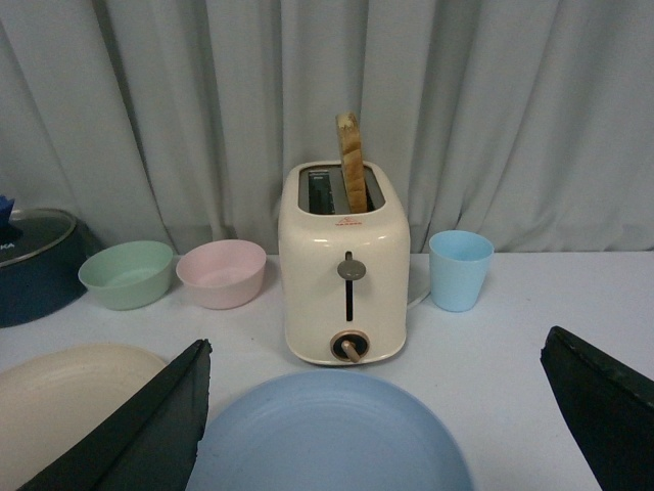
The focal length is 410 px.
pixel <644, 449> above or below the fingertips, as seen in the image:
Below.
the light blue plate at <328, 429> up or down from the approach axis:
Down.
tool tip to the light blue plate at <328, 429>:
29.7 centimeters.
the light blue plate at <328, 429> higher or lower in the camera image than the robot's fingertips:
Lower.
